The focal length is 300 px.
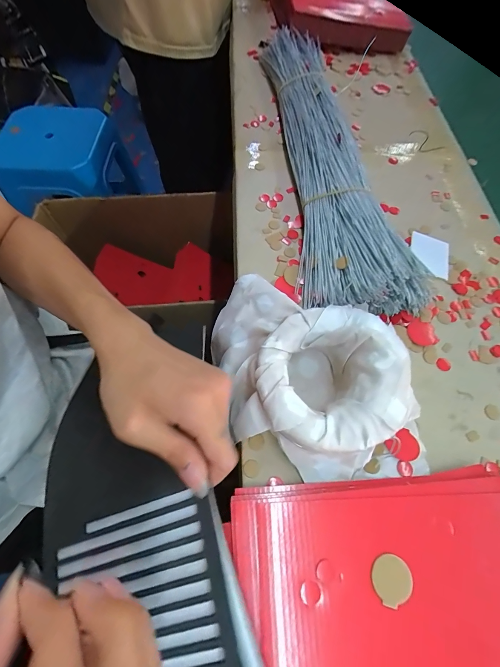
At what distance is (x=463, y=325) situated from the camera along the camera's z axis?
1.037 feet

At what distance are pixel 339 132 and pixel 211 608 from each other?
0.474 m

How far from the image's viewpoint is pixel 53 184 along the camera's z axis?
881 mm

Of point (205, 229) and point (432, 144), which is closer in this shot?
point (432, 144)

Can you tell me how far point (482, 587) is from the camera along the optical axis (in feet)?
0.680

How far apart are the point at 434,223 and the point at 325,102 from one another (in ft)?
0.730

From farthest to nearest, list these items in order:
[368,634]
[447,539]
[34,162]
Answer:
[34,162], [447,539], [368,634]

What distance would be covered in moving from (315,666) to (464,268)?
1.254ft

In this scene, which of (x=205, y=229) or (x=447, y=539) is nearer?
(x=447, y=539)

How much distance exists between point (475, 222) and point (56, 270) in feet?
1.579

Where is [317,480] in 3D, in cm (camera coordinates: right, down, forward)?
(5.5, 12.0, 24.3)

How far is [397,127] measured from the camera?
48.0 centimetres

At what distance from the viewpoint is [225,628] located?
0.158 m

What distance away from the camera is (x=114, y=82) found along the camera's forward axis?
6.920 ft

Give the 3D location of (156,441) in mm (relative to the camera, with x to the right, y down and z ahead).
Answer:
(-57, 66, 182)

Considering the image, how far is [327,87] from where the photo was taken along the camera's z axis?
41.8cm

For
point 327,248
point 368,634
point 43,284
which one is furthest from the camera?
point 327,248

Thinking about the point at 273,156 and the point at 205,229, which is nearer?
the point at 273,156

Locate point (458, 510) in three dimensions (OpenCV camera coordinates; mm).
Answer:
(158, 134, 225)

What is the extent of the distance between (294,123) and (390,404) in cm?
41.5

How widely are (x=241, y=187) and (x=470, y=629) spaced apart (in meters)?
0.463

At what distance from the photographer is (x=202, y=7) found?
22.11 inches

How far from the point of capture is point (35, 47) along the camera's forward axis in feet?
5.998
